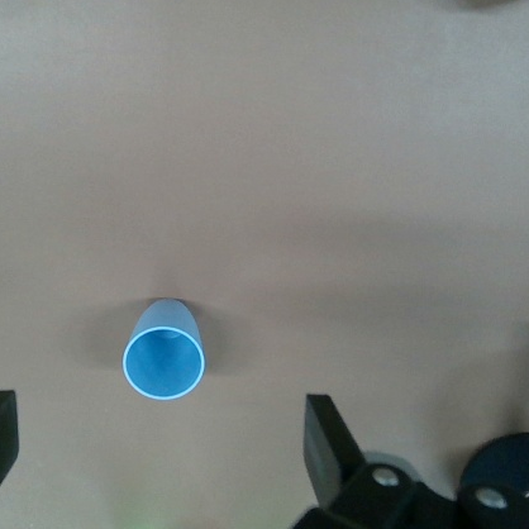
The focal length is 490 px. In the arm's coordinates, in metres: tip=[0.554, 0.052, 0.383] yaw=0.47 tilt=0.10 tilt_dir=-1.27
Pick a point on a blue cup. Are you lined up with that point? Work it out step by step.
Blue cup: at (162, 361)
Spot straight below the gripper: (190, 205)
Offset right in the picture ≈ -0.033 m
Offset up in the picture ≈ -0.168 m
Picture right, in the arm's axes = (cos(yaw), sin(yaw)) = (cos(0.47), sin(0.47)) = (0.892, 0.453)
Picture up, in the arm's axes = (-sin(yaw), cos(yaw)) = (-0.453, 0.892)
Move = offset right * picture right + offset up * picture up = -0.033 * (0.892, 0.453) + (-0.168) * (-0.453, 0.892) = (0.047, -0.165) m
New position = tip + move = (0.554, 0.052) + (0.047, -0.165) = (0.601, -0.113) m
Length of the move = sqrt(0.047^2 + (-0.165)^2) = 0.172 m
Lined up (within 0.02 m)? 0.172 >= 0.02, so no
